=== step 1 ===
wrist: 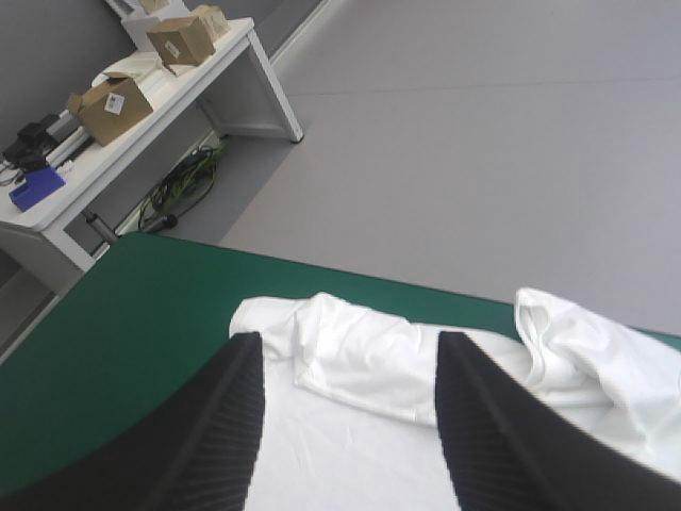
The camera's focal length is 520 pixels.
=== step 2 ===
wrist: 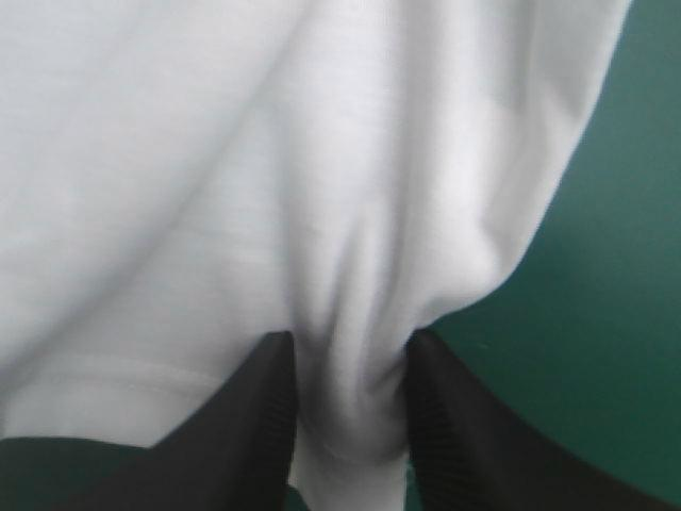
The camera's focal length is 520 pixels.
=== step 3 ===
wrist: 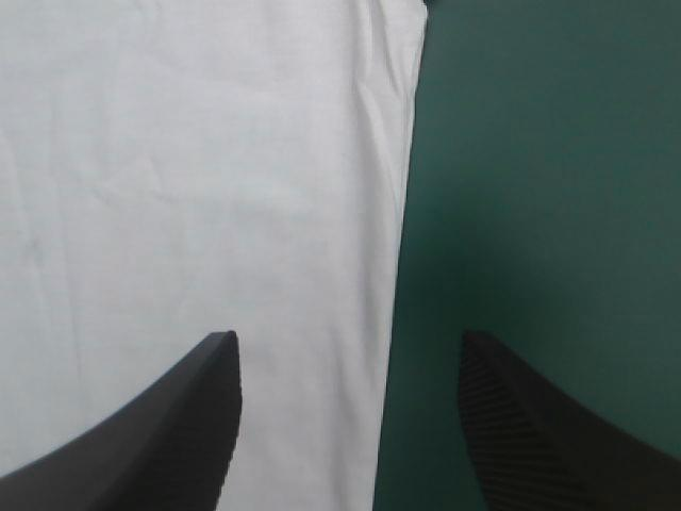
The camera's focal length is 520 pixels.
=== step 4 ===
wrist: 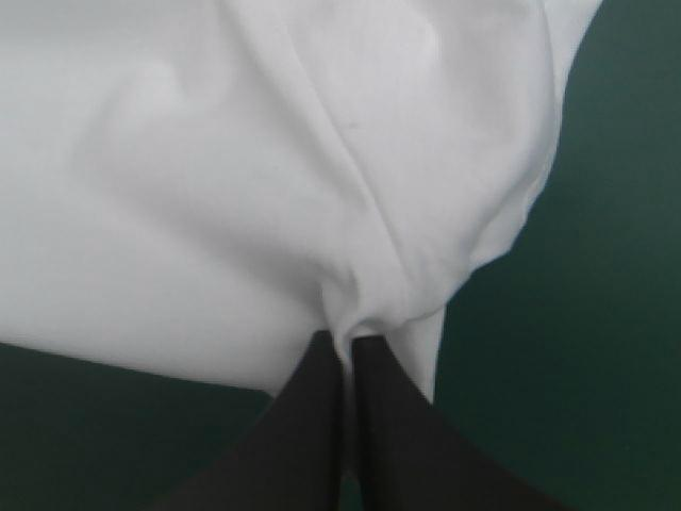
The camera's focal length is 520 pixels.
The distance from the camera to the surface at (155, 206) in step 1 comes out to 256 cm.
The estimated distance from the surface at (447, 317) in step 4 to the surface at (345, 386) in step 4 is 8 cm.
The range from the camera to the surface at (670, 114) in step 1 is 177 cm.
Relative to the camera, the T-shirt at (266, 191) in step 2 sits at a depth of 10 cm.
